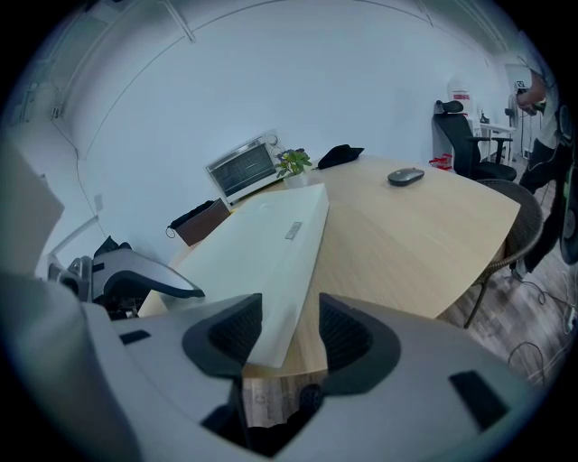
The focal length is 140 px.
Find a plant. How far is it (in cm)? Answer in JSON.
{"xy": [292, 162], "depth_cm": 39.6}
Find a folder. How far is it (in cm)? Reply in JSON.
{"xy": [263, 239], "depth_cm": 17.2}
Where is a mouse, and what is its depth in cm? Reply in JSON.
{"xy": [405, 176], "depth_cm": 24.7}
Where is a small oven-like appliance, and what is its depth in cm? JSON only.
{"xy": [241, 168], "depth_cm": 65.3}
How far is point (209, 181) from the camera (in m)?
0.89
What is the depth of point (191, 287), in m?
0.10
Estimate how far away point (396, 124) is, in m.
0.79
